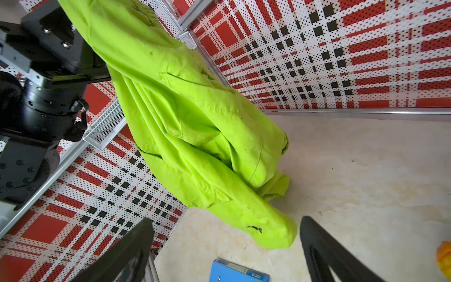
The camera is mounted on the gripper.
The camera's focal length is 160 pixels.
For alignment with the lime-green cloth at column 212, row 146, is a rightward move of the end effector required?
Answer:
no
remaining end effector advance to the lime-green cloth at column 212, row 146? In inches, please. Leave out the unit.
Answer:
4.8
